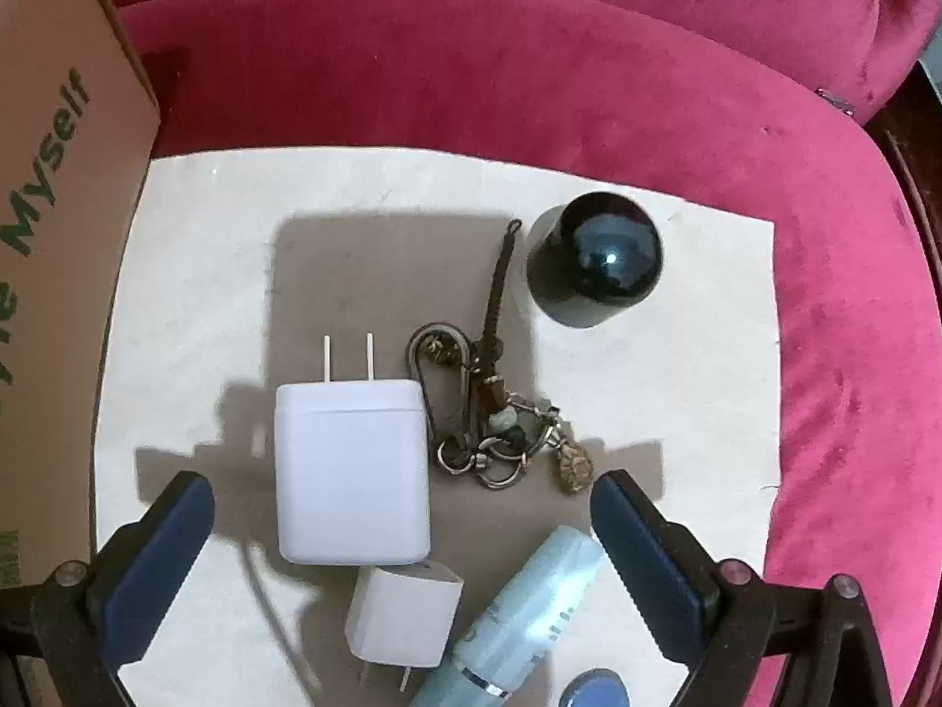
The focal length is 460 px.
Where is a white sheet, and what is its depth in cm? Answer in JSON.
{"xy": [253, 253], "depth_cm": 15.8}
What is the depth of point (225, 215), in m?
0.162
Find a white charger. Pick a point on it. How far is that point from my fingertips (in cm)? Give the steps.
Where the fingertips would meet: at (409, 466), depth ~ 12.9 cm
White charger: at (348, 442), depth ~ 12.0 cm
Ahead = object depth - fingertip depth = 12.0 - 12.9 = -0.9 cm
Right of the fingertips ~ -1.6 cm
Down from the fingertips ~ -0.9 cm
Distance = sqrt(ahead**2 + right**2 + down**2) = sqrt((-0.9)**2 + (-1.6)**2 + (-0.9)**2) = 2.0 cm
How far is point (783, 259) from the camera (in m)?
0.165
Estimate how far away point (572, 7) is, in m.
0.215
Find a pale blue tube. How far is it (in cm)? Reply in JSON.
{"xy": [490, 661], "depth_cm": 11.0}
